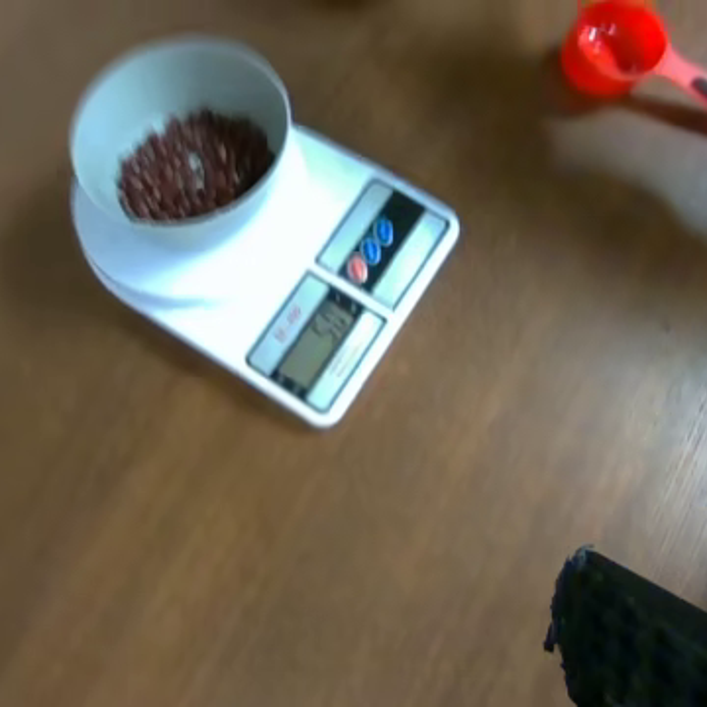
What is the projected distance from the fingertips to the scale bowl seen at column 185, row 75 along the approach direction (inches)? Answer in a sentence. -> Measured along the approach axis, the fingertips are short of the scale bowl seen at column 185, row 75 by 13.2 in.
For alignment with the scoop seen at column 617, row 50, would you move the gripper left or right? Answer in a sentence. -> For alignment with the scoop seen at column 617, row 50, the direction of travel is right.
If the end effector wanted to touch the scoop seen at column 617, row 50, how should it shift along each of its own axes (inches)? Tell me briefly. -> It's 8.8 in right, 2.7 in up and 14.9 in forward.
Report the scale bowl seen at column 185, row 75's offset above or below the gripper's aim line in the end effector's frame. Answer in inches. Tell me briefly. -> It's 2.2 in up.
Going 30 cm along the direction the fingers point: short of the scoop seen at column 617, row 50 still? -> Yes
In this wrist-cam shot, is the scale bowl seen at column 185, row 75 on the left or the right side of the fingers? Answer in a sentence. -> In the photo, the scale bowl seen at column 185, row 75 is found to the left of the gripper.
